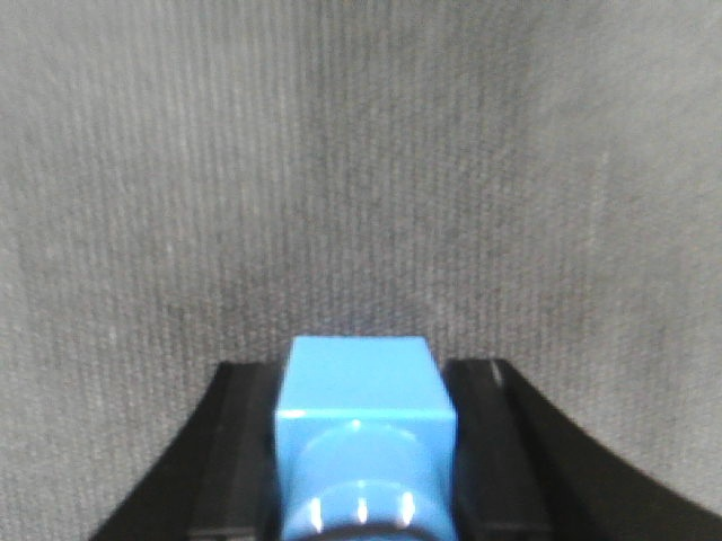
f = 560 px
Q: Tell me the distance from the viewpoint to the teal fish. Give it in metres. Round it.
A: The camera can't see the teal fish from here.
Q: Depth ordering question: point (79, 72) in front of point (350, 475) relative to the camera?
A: no
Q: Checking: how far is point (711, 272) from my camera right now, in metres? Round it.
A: Somewhere near 0.15 meters.
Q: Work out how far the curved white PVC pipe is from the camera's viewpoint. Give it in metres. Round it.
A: There isn't a curved white PVC pipe in this view.
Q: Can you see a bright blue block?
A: yes
